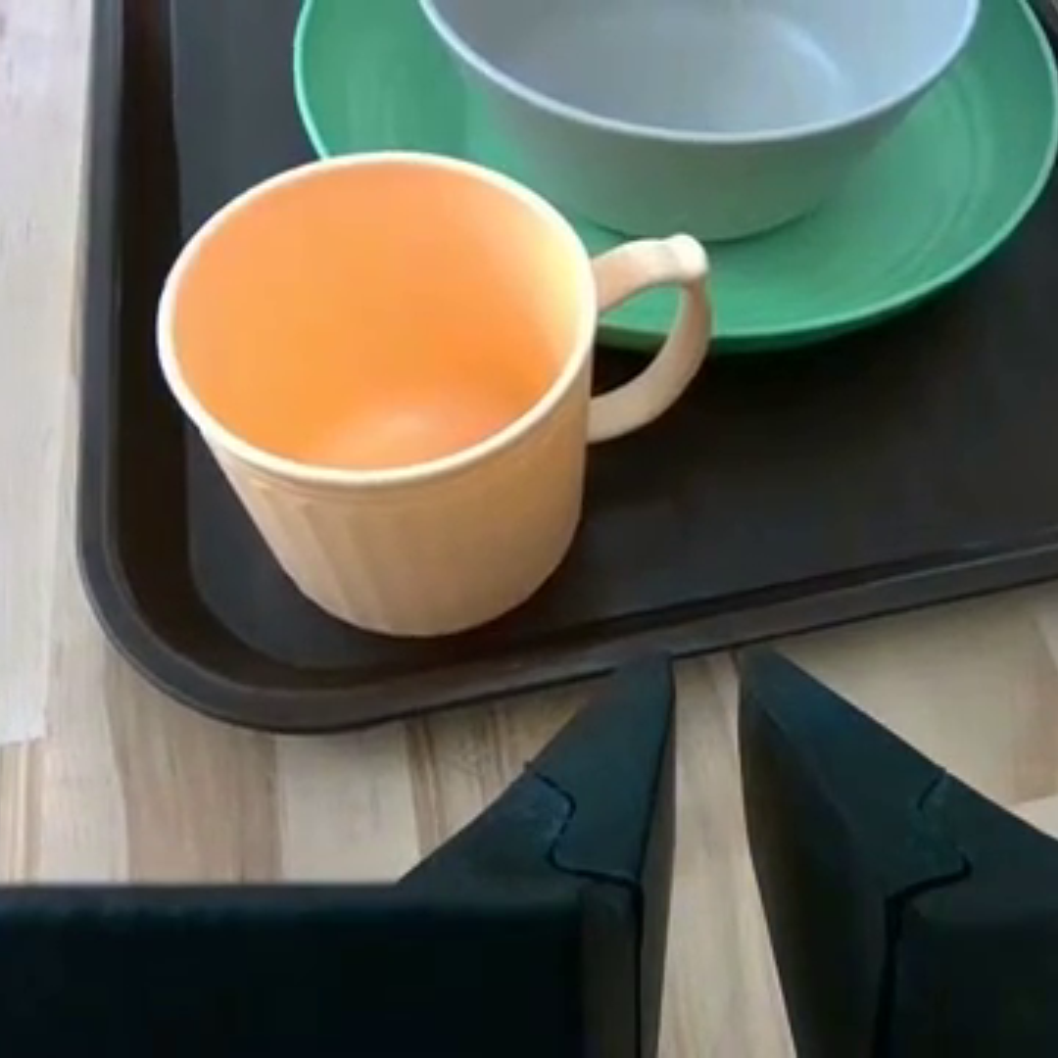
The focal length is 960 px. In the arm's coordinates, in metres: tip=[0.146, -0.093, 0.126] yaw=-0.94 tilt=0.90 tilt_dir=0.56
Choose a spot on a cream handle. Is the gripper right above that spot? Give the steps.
Cream handle: at (659, 263)
Where the gripper would land: (630, 910)
Gap right in the picture ≈ 0.001 m
Gap up in the picture ≈ 0.125 m
Picture right, in the arm's axes = (cos(yaw), sin(yaw)) = (cos(-0.94), sin(-0.94)) = (0.590, -0.808)
Picture up, in the arm's axes = (-sin(yaw), cos(yaw)) = (0.808, 0.590)
Move = gap right × picture right + gap up × picture up = 0.001 × (0.590, -0.808) + 0.125 × (0.808, 0.590) = (0.102, 0.073) m
New position = tip + move = (0.146, -0.093) + (0.102, 0.073) = (0.248, -0.020) m
Distance to move = √(0.102² + 0.073²) = 0.125 m
Lined up (within 0.02 m)? 0.125 ≥ 0.02, so no
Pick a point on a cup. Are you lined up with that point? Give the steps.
Cup: at (383, 295)
Where the gripper would land: (630, 910)
Gap right in the picture ≈ -0.064 m
Gap up in the picture ≈ 0.129 m
Picture right, in the arm's axes = (cos(yaw), sin(yaw)) = (cos(-0.94), sin(-0.94)) = (0.590, -0.808)
Picture up, in the arm's axes = (-sin(yaw), cos(yaw)) = (0.808, 0.590)
Move = gap right × picture right + gap up × picture up = -0.064 × (0.590, -0.808) + 0.129 × (0.808, 0.590) = (0.066, 0.128) m
New position = tip + move = (0.146, -0.093) + (0.066, 0.128) = (0.212, 0.035) m
Distance to move = √(0.066² + 0.128²) = 0.144 m
Lined up (within 0.02 m)? 0.144 ≥ 0.02, so no
